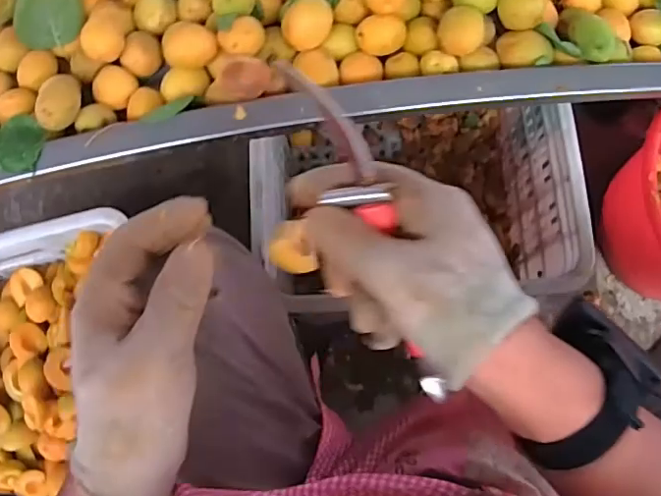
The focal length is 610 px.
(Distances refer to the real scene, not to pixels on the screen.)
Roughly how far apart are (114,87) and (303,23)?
0.554ft

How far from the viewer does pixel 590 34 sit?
0.447 meters

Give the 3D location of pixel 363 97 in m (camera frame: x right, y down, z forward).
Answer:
(0.024, -0.116, 0.456)

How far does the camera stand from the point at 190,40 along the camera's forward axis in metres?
0.450

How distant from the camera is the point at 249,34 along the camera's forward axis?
462 millimetres

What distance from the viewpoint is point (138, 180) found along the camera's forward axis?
899 millimetres

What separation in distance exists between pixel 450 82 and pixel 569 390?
28.1 cm

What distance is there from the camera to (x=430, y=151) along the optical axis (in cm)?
89.9

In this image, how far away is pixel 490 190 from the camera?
878mm

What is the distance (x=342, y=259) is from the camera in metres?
0.289

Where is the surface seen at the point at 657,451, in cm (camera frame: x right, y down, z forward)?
(15.8, 9.7, 25.0)

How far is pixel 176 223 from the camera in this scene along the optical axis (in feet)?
0.937

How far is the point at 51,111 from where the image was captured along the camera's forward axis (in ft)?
1.488

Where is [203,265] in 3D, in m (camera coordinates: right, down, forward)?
(-0.058, 0.008, 0.270)
